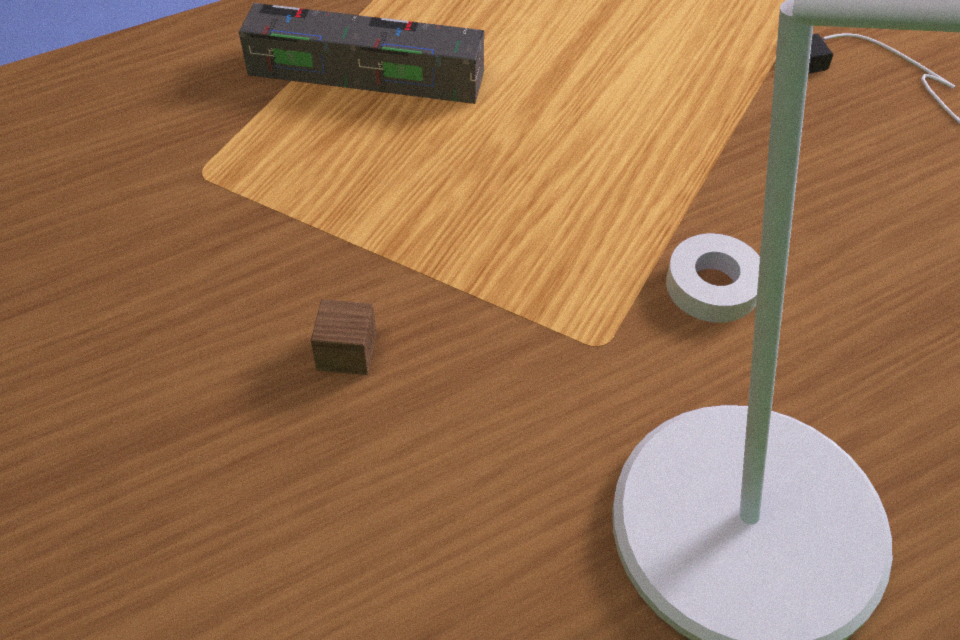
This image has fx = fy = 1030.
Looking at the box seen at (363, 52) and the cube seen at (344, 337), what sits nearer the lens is the cube.
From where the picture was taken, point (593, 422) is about 66.8 cm away.
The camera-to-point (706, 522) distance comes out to 60.6 cm.
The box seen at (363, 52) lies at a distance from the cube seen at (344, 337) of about 28.4 cm.
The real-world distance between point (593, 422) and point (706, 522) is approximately 10.1 cm.
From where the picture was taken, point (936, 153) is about 82.7 cm away.
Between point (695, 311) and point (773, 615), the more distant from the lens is point (695, 311).
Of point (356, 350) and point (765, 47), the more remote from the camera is point (765, 47).
